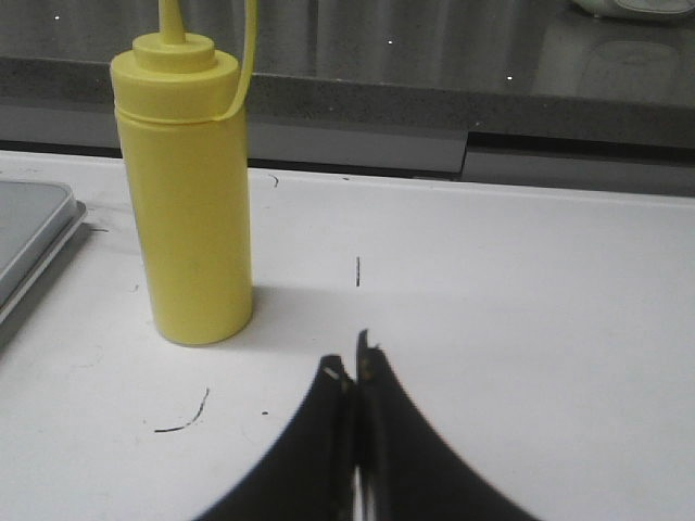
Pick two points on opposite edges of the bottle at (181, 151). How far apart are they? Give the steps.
Physical size ≈ 17.7 cm
Endpoints: (178, 343), (183, 27)
Size in the image = √((183 − 178)² + (343 − 27)²) = 316 px
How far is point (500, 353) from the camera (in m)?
0.341
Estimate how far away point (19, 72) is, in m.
0.490
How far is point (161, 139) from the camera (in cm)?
25.1
